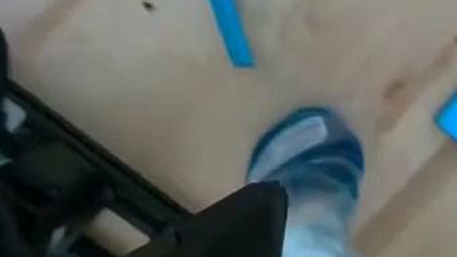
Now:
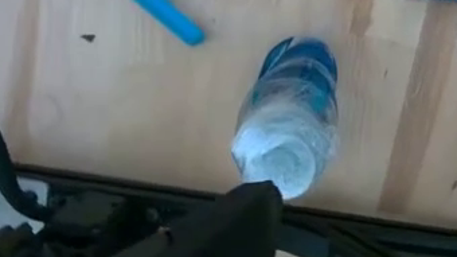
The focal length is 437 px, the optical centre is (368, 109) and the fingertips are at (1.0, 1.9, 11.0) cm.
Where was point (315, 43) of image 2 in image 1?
[343, 123]
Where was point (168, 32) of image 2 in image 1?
[221, 42]
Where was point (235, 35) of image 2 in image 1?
[279, 76]
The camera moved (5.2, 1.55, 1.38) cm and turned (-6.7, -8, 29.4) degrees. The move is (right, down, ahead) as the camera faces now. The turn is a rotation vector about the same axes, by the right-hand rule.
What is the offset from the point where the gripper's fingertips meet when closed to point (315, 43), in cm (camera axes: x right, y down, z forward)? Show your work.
In image 1: (343, 123)
Lens distortion: small
Corrected for the turn = (343, 123) rotated by (6.7, 8, -29.4) degrees = (399, 69)
Parallax in x = 399 - 315 = 84 px
Pixels from centre = 399 - 368 = 31 px
Depth = (focal length * move right - pixels from centre * move ahead) / parallax = (437 * 5.2 - 31 * 1.38) / 84 = (2272.4 - 42.78) / 84 = 2229.62 / 84 = 26.5 cm
Right of the camera = (x - centre x) * depth / focal length = (315 - 368) * 26.5 / 437 = -3.2 cm
Down from the camera = (y - centre y) * depth / focal length = (43 - 109) * 26.5 / 437 = -4.0 cm
From the fingertips = (right, down, depth) - fingertips = (-3.2, -4.0, 26.5) - (1.0, 1.9, 11.0) = (-4.2, -5.9, 15.5) cm
Between the fingers? no
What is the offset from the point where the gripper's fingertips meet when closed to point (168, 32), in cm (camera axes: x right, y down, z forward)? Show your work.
In image 1: (221, 42)
Lens distortion: small
Corrected for the turn = (221, 42) rotated by (6.7, 8, -29.4) degrees = (256, 59)
Parallax in x = 256 - 168 = 88 px
Pixels from centre = 256 - 368 = -112 px
Depth = (focal length * move right - pixels from centre * move ahead) / parallax = (437 * 5.2 - (-112) * 1.38) / 88 = (2272.4 - (-154.56)) / 88 = 2426.96 / 88 = 27.6 cm
Right of the camera = (x - centre x) * depth / focal length = (168 - 368) * 27.6 / 437 = -12.6 cm
Down from the camera = (y - centre y) * depth / focal length = (32 - 109) * 27.6 / 437 = -4.9 cm
From the fingertips = (right, down, depth) - fingertips = (-12.6, -4.9, 27.6) - (1.0, 1.9, 11.0) = (-13.6, -6.8, 16.6) cm
Between the fingers? no
